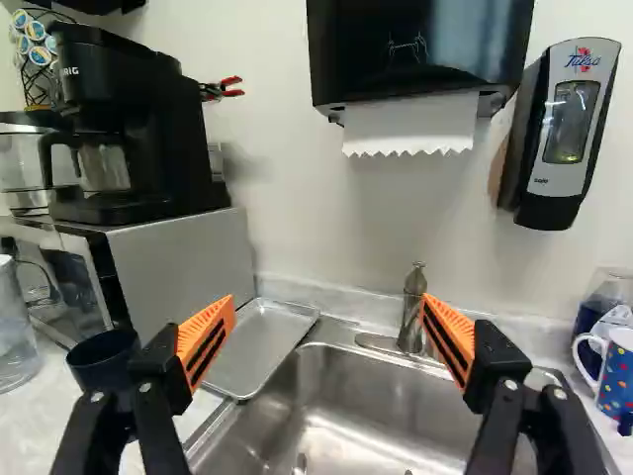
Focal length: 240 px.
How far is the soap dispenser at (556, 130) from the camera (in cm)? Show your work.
Real size ≈ 30.4 cm
Edge pixels: (535, 230), (576, 39)
Apparent size = √((576 - 535)² + (230 - 39)²) = 195 px
Distance from the camera = focal length × real size / apparent size = 240 × 30.4 / 195 = 37.4 cm
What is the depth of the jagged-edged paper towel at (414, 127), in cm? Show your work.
Real size ≈ 19.9 cm
Edge pixels: (343, 134), (475, 121)
Apparent size = √((475 - 343)² + (134 - 121)²) = 133 px
Distance from the camera = focal length × real size / apparent size = 240 × 19.9 / 133 = 35.9 cm
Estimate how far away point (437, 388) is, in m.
0.507
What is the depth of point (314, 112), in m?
0.602
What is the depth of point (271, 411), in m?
0.500
